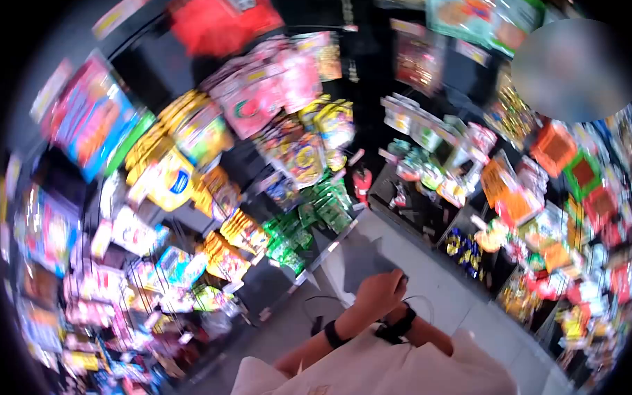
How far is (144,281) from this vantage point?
717mm

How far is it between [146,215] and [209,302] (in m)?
0.63

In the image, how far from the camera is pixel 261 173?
111.4 centimetres

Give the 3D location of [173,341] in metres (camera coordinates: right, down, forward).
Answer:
(-0.901, 0.857, 0.873)

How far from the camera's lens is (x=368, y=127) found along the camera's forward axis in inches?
68.69

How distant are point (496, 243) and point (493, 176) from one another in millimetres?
498

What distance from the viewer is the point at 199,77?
1.905 ft

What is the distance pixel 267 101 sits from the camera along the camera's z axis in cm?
69.0

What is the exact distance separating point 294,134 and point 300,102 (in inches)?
8.57

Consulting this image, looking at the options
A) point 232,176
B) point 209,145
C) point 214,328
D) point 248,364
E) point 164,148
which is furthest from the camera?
point 214,328

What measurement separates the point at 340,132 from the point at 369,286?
2.350 ft

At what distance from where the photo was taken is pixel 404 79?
0.70m

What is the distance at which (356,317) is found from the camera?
1.173 ft

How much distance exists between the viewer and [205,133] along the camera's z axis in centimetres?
57.9

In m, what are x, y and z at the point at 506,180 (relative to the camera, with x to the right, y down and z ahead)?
(0.682, -0.080, 0.539)

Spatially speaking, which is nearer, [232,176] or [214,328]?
[232,176]

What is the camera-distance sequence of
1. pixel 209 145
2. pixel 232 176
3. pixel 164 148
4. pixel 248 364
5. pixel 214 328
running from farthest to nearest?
pixel 214 328 > pixel 232 176 > pixel 209 145 > pixel 164 148 > pixel 248 364

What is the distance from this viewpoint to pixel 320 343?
0.36 meters

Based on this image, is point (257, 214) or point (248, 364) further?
point (257, 214)

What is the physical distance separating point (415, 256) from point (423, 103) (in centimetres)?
107.4

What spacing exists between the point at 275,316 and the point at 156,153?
4.385 ft

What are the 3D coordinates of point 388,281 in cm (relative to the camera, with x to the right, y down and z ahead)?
(14.1, 16.3, 37.8)

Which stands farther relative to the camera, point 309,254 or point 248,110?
point 309,254
